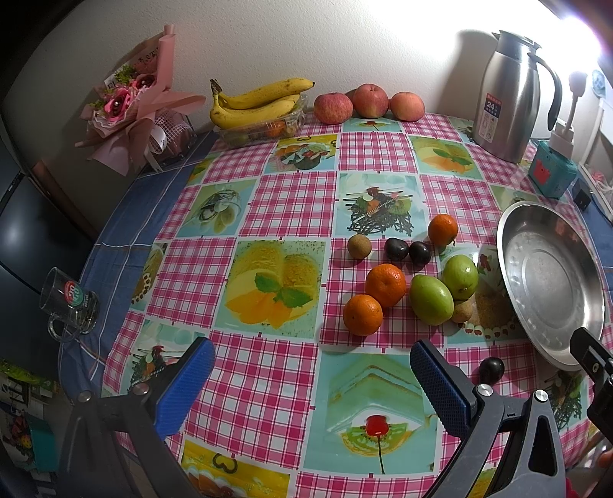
> Which way, rightward or leftward in the camera's view, must the pink bouquet be slid to knock into the small tan fruit at pixel (358, 246)?
rightward
> Pick the item nearer the photo's right edge: the pink bouquet or the small tan fruit at pixel (358, 246)?
the small tan fruit
